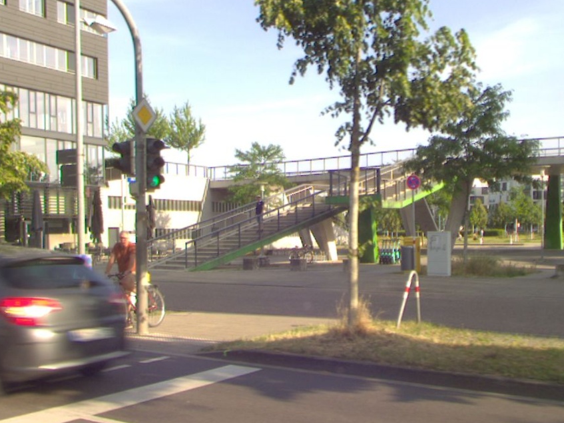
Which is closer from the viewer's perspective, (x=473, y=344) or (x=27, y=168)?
(x=473, y=344)

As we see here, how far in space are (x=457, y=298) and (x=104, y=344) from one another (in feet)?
40.0

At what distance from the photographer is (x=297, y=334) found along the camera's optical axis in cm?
1054

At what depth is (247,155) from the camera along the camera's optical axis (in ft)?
159

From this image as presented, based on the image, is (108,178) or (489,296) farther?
(108,178)

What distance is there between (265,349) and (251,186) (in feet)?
126

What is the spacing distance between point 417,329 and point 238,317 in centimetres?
425

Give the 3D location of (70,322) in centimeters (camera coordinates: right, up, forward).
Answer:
(-195, -98, 599)

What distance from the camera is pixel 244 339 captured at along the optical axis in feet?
33.1

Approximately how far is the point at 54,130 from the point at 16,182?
33489mm

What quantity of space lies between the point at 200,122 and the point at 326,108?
57660 millimetres

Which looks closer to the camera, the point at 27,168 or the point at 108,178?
the point at 27,168

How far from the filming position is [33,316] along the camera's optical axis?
5.88m

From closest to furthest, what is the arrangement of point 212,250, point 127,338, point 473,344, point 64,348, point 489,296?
1. point 64,348
2. point 127,338
3. point 473,344
4. point 489,296
5. point 212,250

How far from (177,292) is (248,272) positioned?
6299 mm

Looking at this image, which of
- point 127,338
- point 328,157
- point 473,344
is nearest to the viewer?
point 127,338

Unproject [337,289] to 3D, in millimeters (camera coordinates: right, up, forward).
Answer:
(1669, -2225, 19307)

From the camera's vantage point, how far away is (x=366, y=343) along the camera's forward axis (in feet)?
28.7

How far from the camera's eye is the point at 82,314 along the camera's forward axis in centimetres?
602

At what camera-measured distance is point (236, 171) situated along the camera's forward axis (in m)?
48.9

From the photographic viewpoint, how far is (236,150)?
48.6 m

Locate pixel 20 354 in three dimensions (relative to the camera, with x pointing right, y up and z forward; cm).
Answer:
(-237, -125, 590)

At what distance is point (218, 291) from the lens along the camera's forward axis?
64.4 feet
